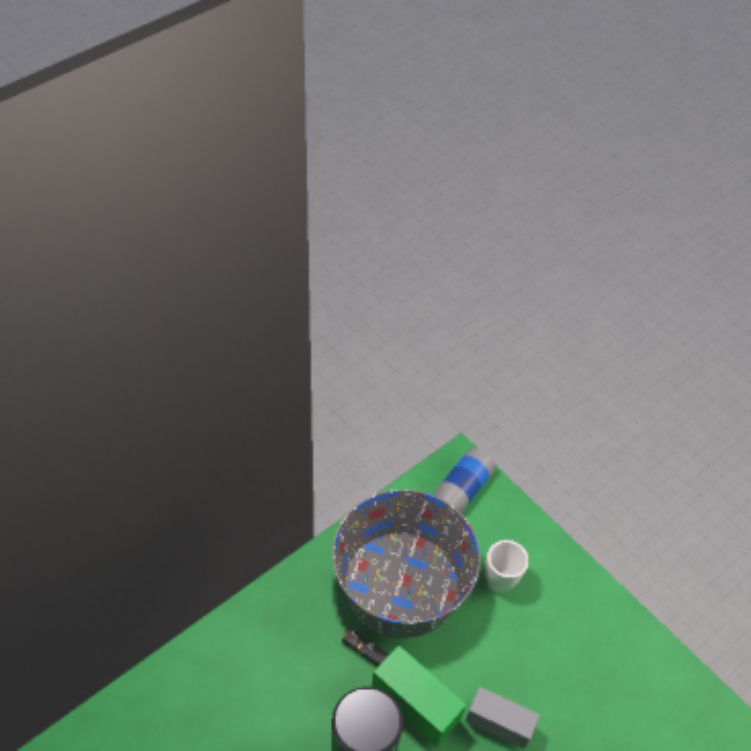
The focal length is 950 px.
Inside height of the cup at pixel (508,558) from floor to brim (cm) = 6.2 centimetres
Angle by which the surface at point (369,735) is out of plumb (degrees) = 90°
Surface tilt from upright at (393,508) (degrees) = 10°
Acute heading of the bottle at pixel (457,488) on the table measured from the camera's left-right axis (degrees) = 54°
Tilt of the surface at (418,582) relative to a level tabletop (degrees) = 0°
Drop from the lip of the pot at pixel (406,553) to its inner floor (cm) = 8.3 centimetres
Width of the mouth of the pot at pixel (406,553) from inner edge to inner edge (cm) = 16.9 centimetres
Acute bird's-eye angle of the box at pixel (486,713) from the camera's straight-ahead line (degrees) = 68°
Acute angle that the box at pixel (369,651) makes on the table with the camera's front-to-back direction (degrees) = 58°
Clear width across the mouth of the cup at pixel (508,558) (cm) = 4.4 centimetres
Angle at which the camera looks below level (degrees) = 53°
